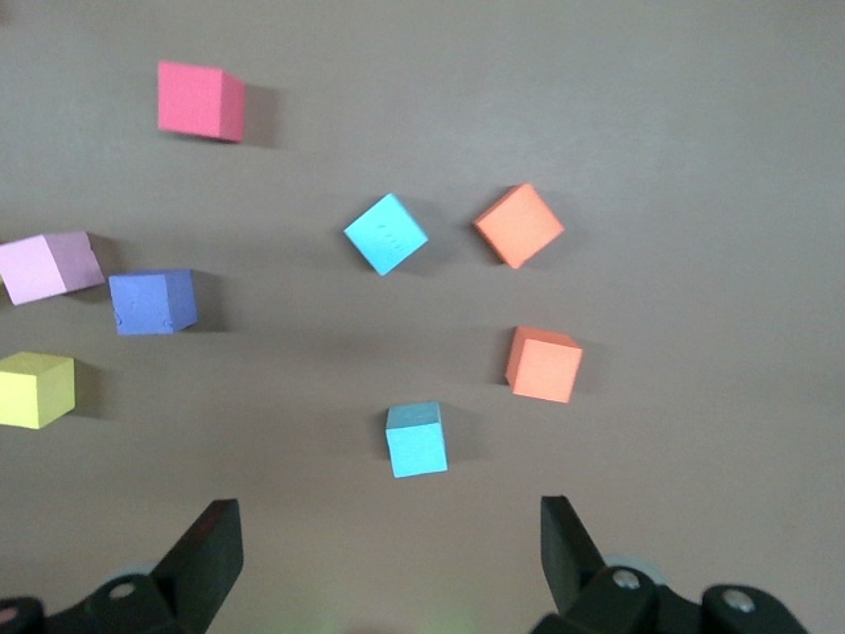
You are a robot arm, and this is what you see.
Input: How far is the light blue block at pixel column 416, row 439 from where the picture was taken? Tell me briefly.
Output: It's roughly 55.1 centimeters from the lens.
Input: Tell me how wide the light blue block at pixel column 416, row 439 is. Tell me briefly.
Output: Approximately 6.1 centimeters.
